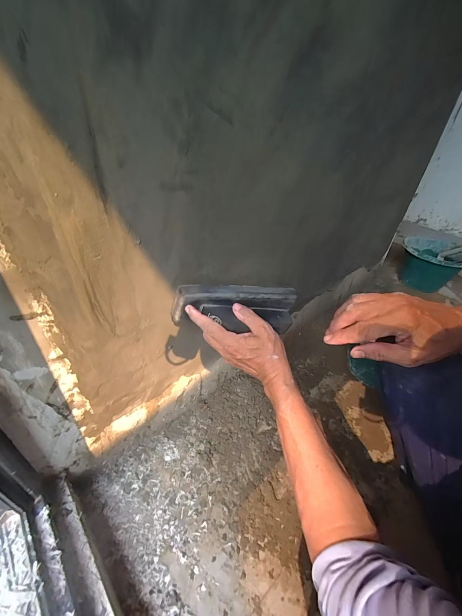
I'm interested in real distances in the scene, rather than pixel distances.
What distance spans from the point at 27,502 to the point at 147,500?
0.20m

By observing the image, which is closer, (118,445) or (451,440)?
(451,440)

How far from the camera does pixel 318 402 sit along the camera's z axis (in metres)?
0.71

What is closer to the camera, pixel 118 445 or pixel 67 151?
pixel 67 151

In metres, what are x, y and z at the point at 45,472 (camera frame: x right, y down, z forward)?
(-0.306, 0.270, 0.434)

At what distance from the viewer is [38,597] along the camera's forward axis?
0.32 meters

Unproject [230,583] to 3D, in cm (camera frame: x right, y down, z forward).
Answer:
(0.0, 45.2, 43.3)

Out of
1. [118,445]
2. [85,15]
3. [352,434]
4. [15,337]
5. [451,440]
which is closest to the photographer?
[85,15]

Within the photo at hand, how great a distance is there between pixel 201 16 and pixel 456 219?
1930 mm

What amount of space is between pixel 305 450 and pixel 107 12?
461mm

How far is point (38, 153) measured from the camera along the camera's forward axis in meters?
0.24

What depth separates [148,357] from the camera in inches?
18.42

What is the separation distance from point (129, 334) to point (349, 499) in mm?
354

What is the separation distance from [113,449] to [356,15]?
855 millimetres

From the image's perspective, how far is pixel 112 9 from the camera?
0.720 ft

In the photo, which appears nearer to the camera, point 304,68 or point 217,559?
point 304,68

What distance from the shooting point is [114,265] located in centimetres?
34.1

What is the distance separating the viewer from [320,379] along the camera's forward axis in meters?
0.77

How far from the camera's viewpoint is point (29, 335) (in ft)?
1.03

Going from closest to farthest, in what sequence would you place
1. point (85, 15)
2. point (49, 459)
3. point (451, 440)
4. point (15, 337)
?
1. point (85, 15)
2. point (15, 337)
3. point (451, 440)
4. point (49, 459)

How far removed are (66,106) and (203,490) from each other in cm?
62.9

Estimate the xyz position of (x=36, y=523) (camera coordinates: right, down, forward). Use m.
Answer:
(-0.283, 0.313, 0.383)

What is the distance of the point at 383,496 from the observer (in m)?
0.54
